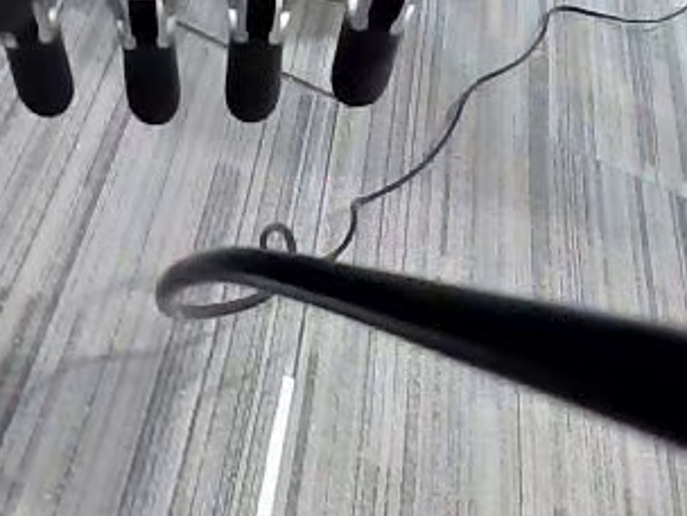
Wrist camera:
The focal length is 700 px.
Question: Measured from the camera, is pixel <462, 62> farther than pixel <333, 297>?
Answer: yes

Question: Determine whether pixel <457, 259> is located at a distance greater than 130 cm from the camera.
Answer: no

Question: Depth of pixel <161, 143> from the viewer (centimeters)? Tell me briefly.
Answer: It's 65.4 cm away.

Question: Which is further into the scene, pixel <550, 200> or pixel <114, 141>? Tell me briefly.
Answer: Farther: pixel <550, 200>

